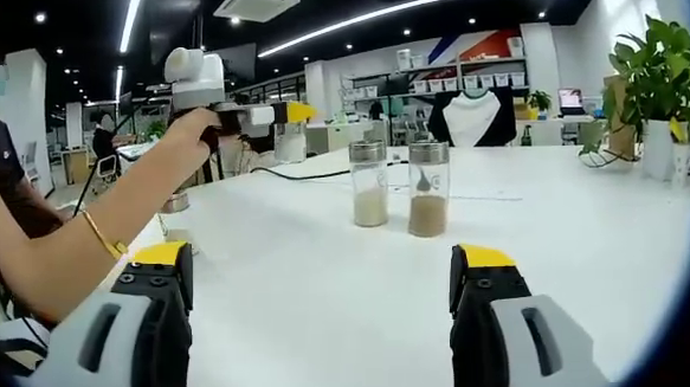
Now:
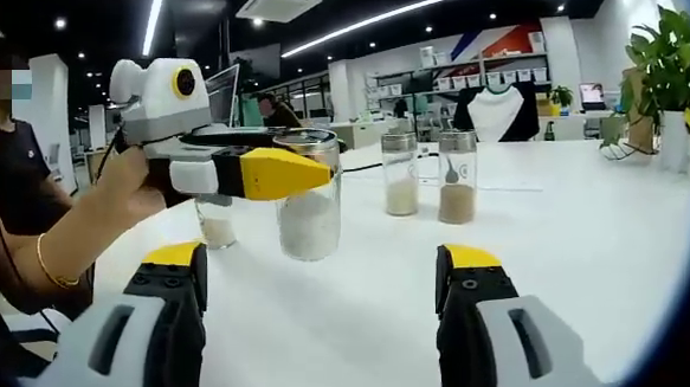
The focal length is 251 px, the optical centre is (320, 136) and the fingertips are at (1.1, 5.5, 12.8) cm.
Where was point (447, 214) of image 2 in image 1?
[417, 226]
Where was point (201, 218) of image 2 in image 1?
[165, 229]
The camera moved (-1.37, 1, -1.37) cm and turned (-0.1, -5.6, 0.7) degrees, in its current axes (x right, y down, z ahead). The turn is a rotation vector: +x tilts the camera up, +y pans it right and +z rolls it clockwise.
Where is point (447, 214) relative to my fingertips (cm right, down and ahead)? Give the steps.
Same point in image 1: (417, 226)
Lens distortion: too large to triangulate
Depth: about 29.5 cm
Right of the camera: about 17.1 cm
Down from the camera: about 10.6 cm
From the fingertips = (right, down, depth) - fingertips = (17.1, 10.6, 29.5) - (1.1, 5.5, 12.8) = (16.0, 5.1, 16.7) cm
Between the fingers? no
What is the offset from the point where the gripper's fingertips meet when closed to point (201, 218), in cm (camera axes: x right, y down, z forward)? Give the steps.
Same point in image 1: (165, 229)
Lens distortion: too large to triangulate
Depth: about 28.3 cm
Right of the camera: about -15.3 cm
Down from the camera: about 10.5 cm
From the fingertips = (right, down, depth) - fingertips = (-15.3, 10.5, 28.3) - (1.1, 5.5, 12.8) = (-16.4, 5.0, 15.5) cm
Between the fingers? no
